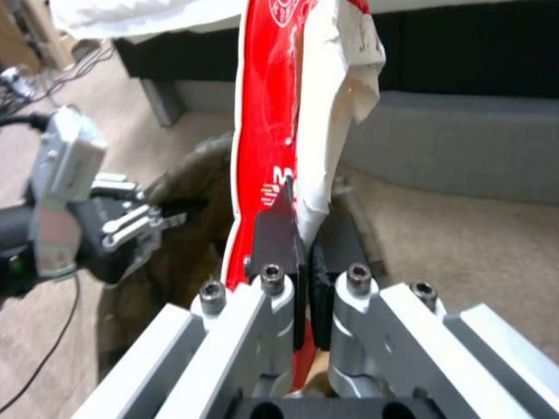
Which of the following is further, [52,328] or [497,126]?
[52,328]

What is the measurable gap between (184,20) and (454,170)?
2.121 feet

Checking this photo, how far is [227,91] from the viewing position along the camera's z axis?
3.467ft

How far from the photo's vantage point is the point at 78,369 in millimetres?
704

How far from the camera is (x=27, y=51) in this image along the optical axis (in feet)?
7.363

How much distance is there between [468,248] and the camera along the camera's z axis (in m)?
0.576

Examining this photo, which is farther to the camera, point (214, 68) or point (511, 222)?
point (214, 68)

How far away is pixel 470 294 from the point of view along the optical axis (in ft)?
1.707

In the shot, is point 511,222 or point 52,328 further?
point 52,328

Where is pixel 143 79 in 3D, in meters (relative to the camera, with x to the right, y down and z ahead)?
(-0.503, -0.361, 1.097)

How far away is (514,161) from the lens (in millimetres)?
578

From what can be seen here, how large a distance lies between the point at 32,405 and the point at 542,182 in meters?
1.162

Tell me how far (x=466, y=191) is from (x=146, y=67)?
3.333 ft

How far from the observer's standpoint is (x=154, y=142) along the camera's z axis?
1187 millimetres

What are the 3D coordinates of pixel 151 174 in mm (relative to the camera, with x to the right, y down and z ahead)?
(-459, -94, 1065)

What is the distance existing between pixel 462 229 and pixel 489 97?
0.195m

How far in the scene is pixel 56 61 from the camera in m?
2.158

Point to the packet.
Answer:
(275,115)
